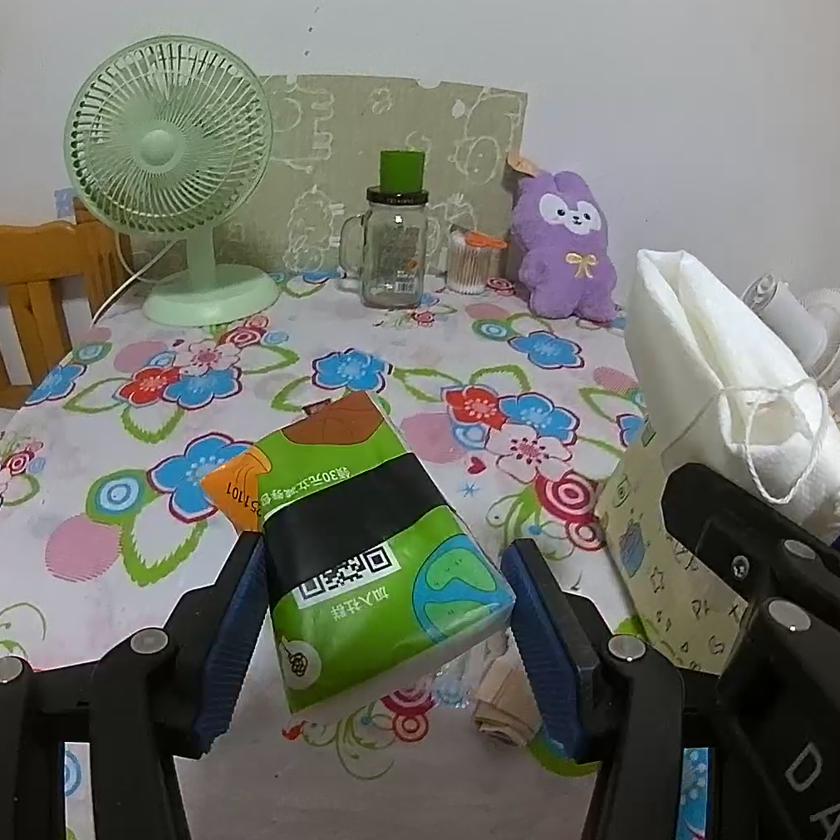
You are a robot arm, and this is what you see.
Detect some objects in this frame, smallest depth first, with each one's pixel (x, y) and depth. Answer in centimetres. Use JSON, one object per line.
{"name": "light green fan", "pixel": [169, 136], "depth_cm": 38.6}
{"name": "glass mason jar", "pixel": [384, 246], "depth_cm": 55.7}
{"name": "purple plush toy", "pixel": [562, 232], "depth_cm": 58.6}
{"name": "cotton swab container", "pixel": [473, 256], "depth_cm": 62.4}

